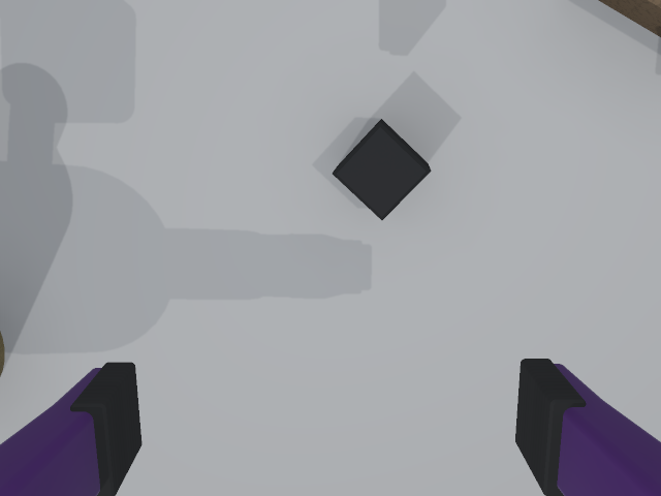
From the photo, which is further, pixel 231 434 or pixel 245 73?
pixel 231 434

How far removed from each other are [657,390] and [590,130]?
0.107 m

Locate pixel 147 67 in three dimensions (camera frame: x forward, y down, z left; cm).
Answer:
(24.2, -6.8, 6.9)

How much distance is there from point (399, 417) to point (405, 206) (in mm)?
90

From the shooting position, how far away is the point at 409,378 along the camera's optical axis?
0.262m

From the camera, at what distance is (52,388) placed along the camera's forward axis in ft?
0.919

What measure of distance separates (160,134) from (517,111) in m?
0.135

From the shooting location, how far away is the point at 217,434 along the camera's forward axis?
0.278 meters

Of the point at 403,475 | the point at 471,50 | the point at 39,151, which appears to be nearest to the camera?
the point at 471,50

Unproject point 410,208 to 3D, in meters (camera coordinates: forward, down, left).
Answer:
(0.245, -0.015, -0.031)

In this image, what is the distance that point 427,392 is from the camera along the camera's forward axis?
263 mm

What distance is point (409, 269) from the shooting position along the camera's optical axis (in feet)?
0.823

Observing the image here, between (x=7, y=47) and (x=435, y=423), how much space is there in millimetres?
226

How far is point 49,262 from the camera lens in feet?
0.871

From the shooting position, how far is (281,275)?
257mm

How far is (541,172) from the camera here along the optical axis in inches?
9.32

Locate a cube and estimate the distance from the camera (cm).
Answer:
(381, 169), 21.8 cm

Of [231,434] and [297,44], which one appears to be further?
[231,434]
